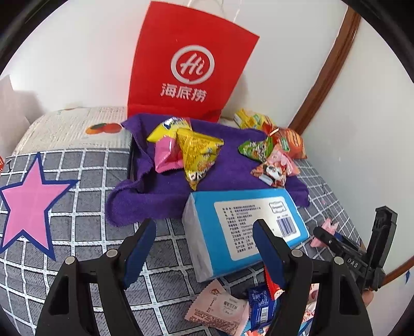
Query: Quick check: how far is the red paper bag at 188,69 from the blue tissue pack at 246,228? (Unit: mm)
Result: Around 288 mm, point to point.
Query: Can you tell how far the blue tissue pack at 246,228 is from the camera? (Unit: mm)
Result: Around 155 mm.
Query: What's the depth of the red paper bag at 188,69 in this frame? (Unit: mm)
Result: Its depth is about 251 mm.
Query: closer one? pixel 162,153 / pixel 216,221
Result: The nearer one is pixel 216,221.
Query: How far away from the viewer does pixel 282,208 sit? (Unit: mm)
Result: The camera is 193 mm from pixel 282,208.
